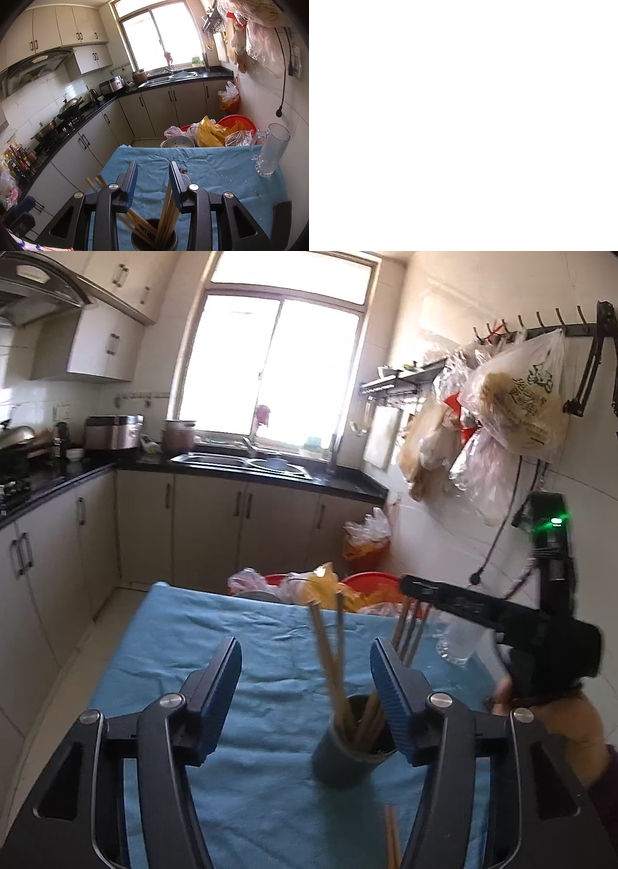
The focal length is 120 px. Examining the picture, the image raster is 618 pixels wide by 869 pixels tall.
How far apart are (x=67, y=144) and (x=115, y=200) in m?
1.049

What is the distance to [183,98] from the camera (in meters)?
1.245

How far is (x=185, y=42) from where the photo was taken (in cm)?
130.5

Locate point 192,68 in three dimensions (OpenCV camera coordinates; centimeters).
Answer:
(57.0, -93.2, 144.9)

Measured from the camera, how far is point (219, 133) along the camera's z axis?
660mm

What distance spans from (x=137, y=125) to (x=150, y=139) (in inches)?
10.92

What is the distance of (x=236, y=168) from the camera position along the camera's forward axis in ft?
0.985

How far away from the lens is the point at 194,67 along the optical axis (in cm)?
144.5

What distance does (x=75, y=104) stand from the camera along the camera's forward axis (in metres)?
1.059

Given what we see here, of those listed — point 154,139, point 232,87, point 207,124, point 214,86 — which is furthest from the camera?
point 154,139

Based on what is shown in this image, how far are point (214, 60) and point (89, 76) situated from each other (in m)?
1.927

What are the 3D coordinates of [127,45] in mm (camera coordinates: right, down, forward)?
(-415, -1466, 1539)

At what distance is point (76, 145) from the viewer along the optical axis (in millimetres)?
929

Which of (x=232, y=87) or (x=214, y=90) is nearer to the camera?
(x=232, y=87)

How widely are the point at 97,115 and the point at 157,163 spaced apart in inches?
40.42

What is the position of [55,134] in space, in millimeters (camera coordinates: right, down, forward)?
(-984, 10, 909)

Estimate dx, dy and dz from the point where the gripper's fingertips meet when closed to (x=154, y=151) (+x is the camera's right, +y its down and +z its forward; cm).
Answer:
(0.7, 3.7, 35.6)

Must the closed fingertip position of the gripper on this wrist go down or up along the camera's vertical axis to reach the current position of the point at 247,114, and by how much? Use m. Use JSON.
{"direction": "up", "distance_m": 0.194}

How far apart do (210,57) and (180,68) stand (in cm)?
50.3

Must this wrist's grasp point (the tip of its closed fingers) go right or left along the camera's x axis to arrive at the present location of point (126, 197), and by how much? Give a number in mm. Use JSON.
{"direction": "left", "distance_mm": 18}

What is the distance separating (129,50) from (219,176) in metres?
2.064

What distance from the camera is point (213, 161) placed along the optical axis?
35.6 centimetres

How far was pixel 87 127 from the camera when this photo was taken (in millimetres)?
1055

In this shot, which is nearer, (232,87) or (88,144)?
(232,87)

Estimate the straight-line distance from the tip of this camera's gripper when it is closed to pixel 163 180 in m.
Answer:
0.261

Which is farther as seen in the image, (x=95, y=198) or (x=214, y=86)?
(x=214, y=86)

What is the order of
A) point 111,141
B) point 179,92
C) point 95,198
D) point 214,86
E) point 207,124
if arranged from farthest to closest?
1. point 111,141
2. point 179,92
3. point 214,86
4. point 207,124
5. point 95,198
